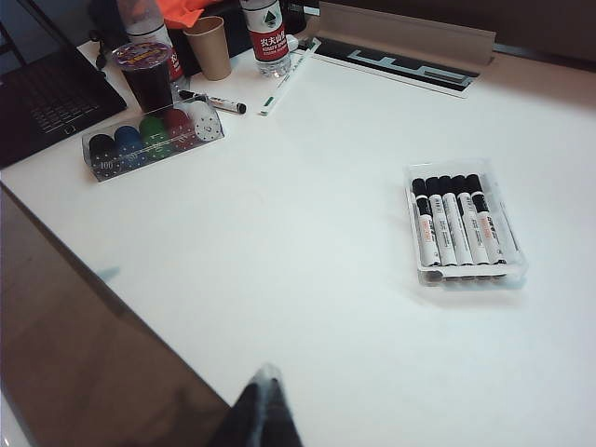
Estimate the distance between the camera and pixel (426, 331). Measure in mm. Number only.
406
Estimate the distance between the camera and pixel (498, 19). Measure in mm. Number only.
685
Estimate the distance between the camera and the packaging box at (466, 270). Measure in mm. Number only.
412
Estimate the distance between the camera and pixel (426, 404). Measure in mm. Number only.
361
Estimate the distance between the camera and pixel (431, 111). Measure in mm. Number only.
646
